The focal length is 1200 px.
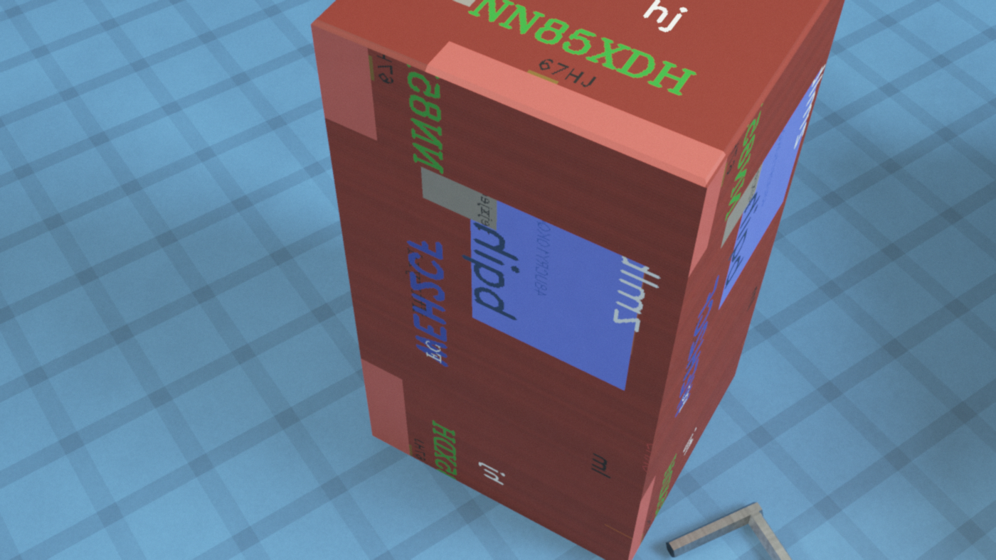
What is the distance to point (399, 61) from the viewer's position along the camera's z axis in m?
0.189

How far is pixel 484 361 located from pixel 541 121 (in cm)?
7.3

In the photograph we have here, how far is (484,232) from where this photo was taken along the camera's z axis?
209mm

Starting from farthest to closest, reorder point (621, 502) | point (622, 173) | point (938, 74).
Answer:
point (938, 74) → point (621, 502) → point (622, 173)

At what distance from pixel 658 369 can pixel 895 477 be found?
11.0 centimetres

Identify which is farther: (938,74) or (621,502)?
(938,74)

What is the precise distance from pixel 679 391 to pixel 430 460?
7.9cm

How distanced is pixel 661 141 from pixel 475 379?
0.287 feet

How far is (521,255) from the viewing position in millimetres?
208

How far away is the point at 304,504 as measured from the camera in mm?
285

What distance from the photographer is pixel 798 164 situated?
355 millimetres

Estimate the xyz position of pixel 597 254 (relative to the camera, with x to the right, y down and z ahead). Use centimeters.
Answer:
(1.6, -0.4, 19.7)

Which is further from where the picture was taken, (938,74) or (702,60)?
(938,74)

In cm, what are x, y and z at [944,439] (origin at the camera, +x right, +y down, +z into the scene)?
(11.1, 4.0, 29.7)

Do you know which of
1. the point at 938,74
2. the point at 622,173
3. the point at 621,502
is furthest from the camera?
the point at 938,74

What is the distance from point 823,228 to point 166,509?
0.632 ft

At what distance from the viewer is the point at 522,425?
0.252 metres

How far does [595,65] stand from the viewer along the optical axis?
0.614 feet

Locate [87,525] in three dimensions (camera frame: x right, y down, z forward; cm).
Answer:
(-9.7, 5.8, 28.2)

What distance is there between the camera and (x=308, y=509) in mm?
285

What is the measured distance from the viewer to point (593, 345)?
216 millimetres
